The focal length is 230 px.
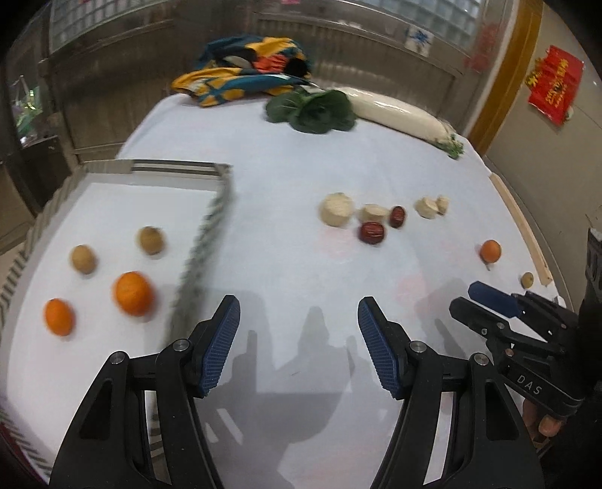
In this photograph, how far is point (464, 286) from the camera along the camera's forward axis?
0.697 ft

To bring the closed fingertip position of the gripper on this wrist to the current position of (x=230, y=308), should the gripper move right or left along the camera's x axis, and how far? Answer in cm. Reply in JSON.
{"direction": "left", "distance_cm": 3.2}

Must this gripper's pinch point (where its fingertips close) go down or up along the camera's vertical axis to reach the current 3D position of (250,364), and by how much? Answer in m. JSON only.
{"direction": "down", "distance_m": 0.048}

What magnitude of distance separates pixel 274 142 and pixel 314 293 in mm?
235

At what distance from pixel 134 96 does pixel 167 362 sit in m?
0.853

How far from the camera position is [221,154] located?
0.281 meters

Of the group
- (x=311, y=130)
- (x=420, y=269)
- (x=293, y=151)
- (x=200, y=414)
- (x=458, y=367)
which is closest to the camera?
(x=458, y=367)

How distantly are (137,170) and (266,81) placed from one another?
1.078 feet

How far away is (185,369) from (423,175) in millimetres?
405

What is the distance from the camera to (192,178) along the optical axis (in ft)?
0.722

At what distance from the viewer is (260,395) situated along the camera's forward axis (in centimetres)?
13.2

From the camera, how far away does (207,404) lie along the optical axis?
0.394 ft

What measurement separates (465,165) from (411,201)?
0.315 metres

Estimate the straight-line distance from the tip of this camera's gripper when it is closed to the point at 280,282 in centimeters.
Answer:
5.8

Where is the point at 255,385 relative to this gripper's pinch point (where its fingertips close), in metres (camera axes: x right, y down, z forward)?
(-0.029, 0.060, 0.005)

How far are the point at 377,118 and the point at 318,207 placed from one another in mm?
323

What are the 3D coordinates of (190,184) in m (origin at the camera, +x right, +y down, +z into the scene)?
(-0.116, -0.066, 0.226)

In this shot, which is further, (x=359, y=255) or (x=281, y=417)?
(x=359, y=255)

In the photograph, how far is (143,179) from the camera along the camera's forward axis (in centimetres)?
21.8

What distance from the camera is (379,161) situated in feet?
1.083

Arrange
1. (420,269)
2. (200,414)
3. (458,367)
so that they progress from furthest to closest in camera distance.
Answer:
(420,269) → (200,414) → (458,367)

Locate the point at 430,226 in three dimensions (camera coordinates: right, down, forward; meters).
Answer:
(0.169, -0.025, 0.261)

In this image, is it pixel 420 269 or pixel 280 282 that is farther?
pixel 420 269

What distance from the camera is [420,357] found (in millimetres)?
67

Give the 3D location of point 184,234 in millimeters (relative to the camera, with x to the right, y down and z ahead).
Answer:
(-105, -10, 195)

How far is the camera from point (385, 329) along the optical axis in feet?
0.287
